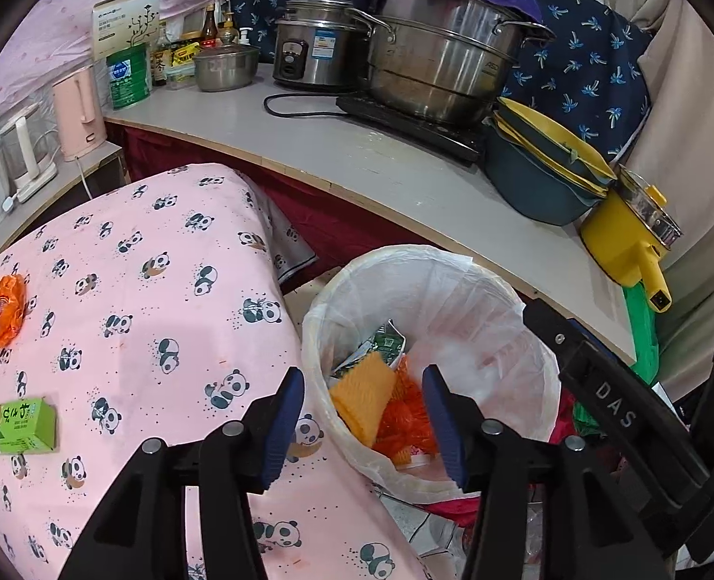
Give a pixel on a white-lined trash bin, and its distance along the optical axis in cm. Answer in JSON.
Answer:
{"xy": [503, 296], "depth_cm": 30.3}

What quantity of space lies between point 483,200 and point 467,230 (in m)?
0.102

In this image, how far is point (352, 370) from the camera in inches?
10.72

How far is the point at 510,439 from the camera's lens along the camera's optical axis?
67 mm

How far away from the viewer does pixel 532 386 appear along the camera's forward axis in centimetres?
25.3

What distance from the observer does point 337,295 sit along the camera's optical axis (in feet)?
0.881

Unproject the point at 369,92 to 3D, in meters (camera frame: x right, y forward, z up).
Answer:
(0.022, 0.481, 0.390)

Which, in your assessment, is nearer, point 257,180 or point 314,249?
point 257,180

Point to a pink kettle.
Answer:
(78,112)

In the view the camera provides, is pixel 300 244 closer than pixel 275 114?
No

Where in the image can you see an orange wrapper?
[7,309]

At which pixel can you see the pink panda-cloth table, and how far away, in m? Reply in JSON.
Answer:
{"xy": [137, 320], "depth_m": 0.219}

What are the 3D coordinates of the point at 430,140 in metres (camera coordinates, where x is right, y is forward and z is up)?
(0.125, 0.441, 0.255)

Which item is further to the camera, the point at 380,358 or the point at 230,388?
the point at 380,358

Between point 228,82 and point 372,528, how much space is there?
0.865 metres

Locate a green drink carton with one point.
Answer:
(16, 426)

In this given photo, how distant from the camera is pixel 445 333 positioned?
0.384 m

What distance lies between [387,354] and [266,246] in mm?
203

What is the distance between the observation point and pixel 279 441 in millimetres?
82

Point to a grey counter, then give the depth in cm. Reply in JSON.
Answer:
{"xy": [313, 144], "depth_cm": 40.0}

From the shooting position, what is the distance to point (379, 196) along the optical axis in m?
0.339

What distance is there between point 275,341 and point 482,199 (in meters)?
0.353

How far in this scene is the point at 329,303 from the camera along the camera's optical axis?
0.255m
